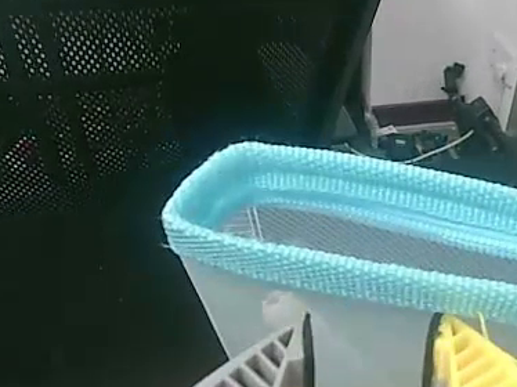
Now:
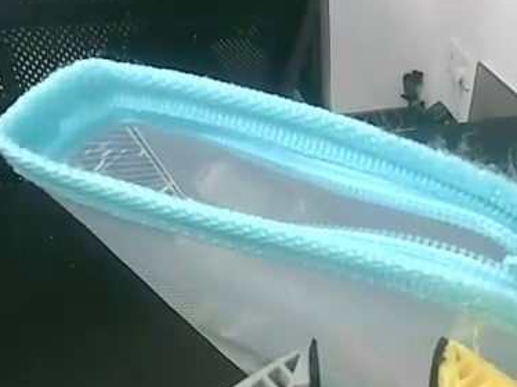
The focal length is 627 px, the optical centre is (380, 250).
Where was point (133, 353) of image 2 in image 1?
out of view
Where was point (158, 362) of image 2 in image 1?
out of view
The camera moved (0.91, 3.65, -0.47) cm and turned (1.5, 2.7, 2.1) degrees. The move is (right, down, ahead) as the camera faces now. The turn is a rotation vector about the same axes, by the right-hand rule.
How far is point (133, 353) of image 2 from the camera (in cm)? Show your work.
Match in image 1: out of view, so can't triangulate
Estimated depth: about 35.9 cm
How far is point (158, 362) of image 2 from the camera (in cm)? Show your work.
Match in image 1: out of view, so can't triangulate
Estimated depth: about 35.3 cm
